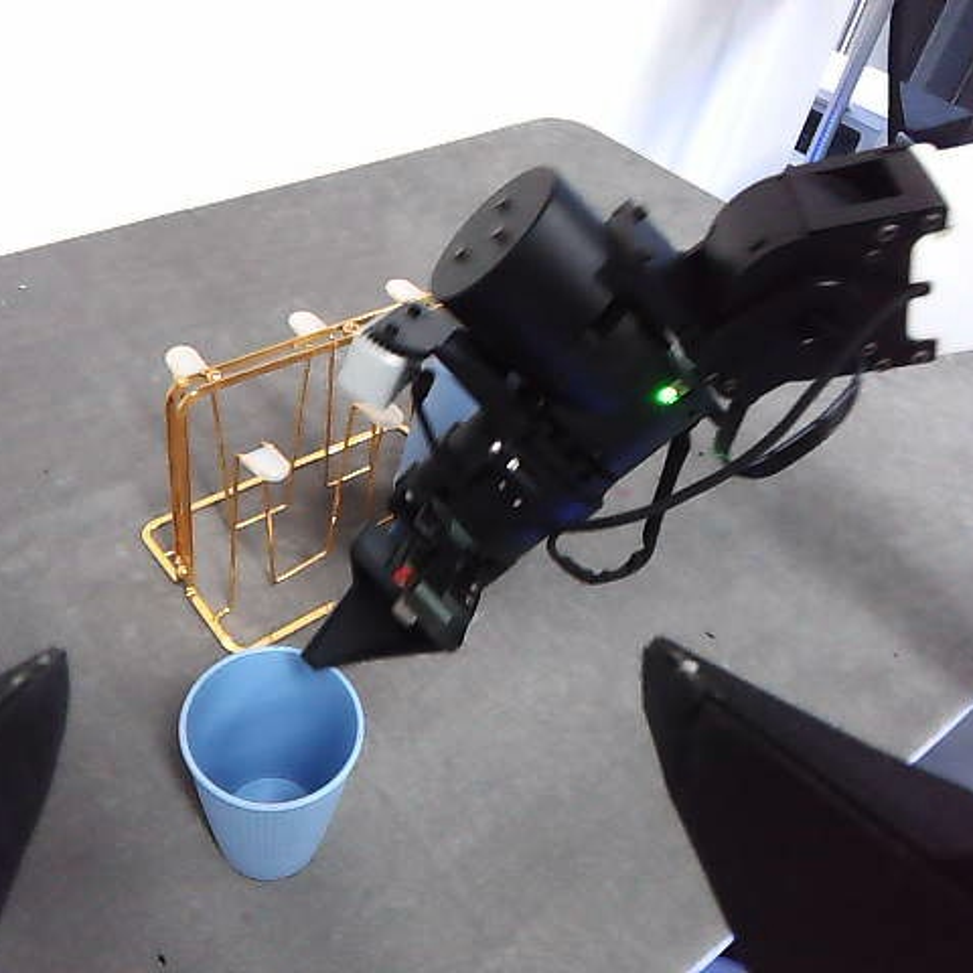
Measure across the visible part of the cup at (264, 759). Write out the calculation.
Actual span ≈ 8.1 cm
Opposite edges: (178, 716), (339, 797)
Apparent span = sqrt((339 - 178)^2 + (797 - 716)^2) = 180 px
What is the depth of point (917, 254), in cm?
31.5
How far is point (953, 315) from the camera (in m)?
0.326
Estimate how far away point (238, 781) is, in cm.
49.0
